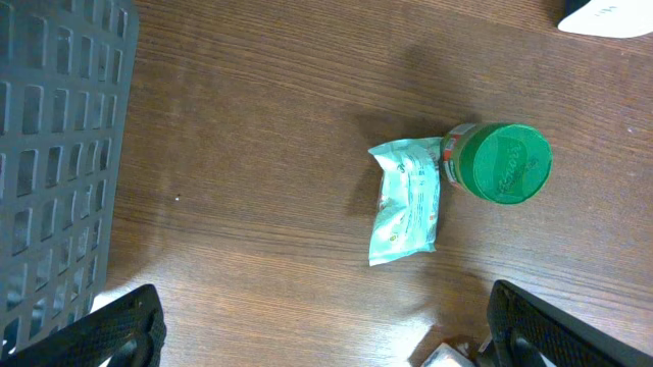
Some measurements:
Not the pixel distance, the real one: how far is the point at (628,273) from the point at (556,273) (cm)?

About 9 centimetres

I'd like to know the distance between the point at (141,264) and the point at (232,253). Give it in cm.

About 10 centimetres

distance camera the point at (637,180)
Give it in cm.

About 36 centimetres

